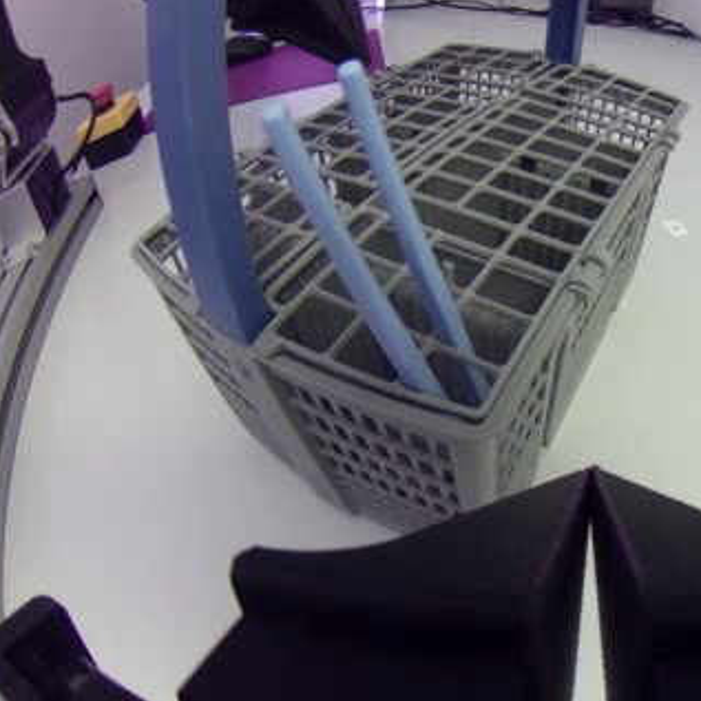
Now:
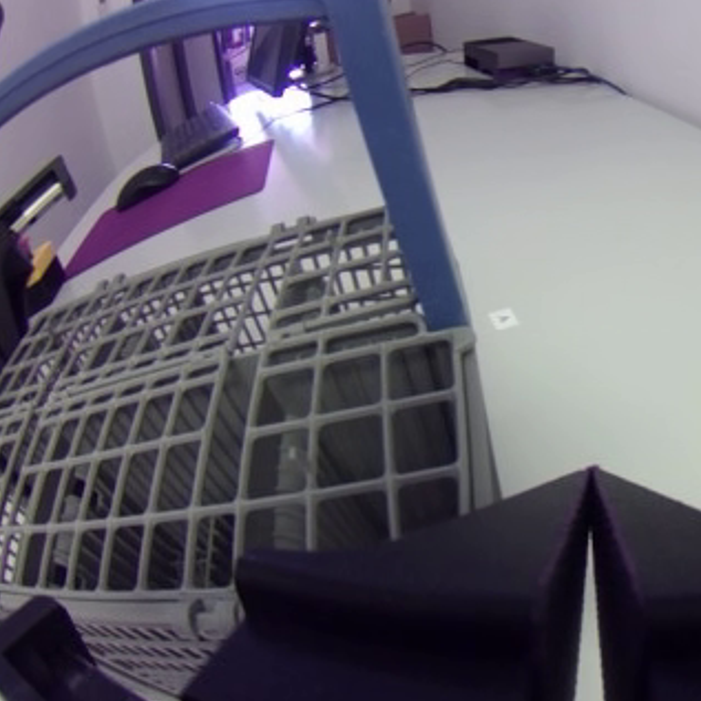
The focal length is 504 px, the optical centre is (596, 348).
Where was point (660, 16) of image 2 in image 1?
out of view
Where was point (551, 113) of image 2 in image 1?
[658, 59]
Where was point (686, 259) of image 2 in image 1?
out of view
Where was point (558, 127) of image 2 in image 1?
[668, 73]
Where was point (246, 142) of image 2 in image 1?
hidden
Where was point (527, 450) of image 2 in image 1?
out of view
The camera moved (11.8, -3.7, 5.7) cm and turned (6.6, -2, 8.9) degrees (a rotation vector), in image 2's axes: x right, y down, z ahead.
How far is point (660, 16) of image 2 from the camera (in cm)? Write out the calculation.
Match in image 1: out of view, so can't triangulate
Estimated depth ~ 61.7 cm
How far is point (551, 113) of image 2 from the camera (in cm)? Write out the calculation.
Match in image 1: (658, 59)
Lens distortion: too large to triangulate
Estimated depth ~ 65.2 cm
